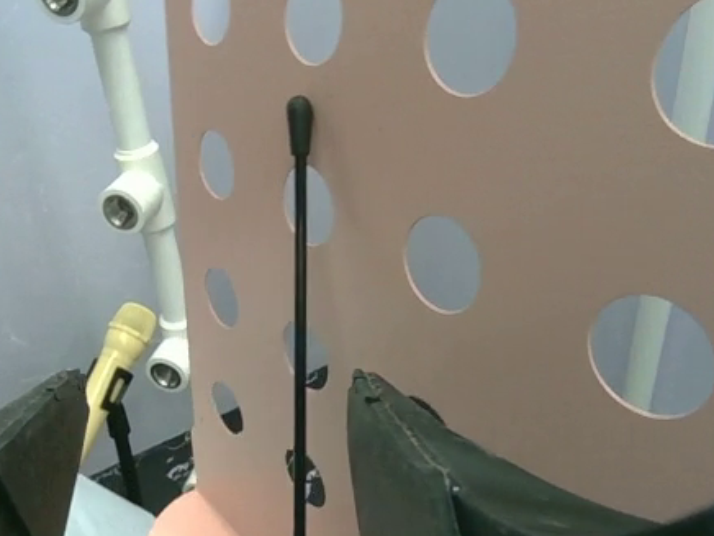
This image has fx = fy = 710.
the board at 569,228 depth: 5.0 in
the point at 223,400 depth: 9.5 in
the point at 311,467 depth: 8.2 in
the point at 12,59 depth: 25.6 in
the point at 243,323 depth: 8.6 in
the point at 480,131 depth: 5.4 in
